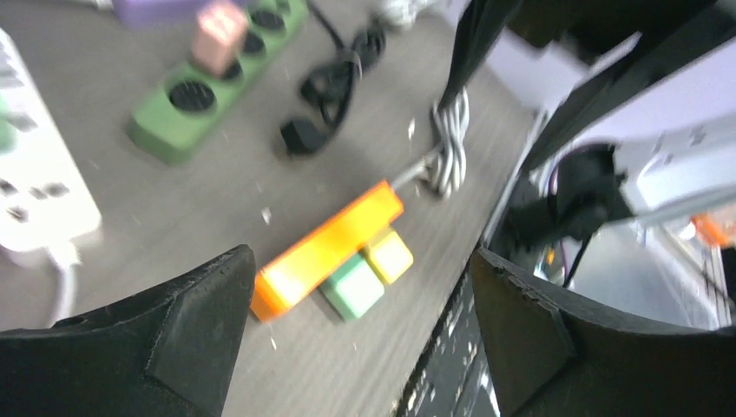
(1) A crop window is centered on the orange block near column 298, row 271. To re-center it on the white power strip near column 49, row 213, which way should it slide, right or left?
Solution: left
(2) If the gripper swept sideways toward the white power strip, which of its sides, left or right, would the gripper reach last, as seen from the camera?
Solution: left
